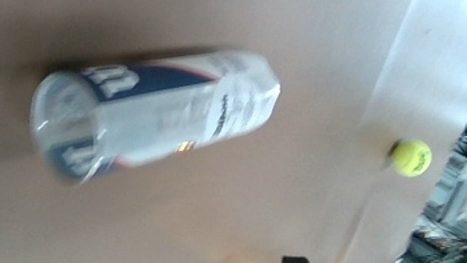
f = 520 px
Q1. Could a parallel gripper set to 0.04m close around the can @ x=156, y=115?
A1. no

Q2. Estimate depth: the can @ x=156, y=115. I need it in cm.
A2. 35.3cm

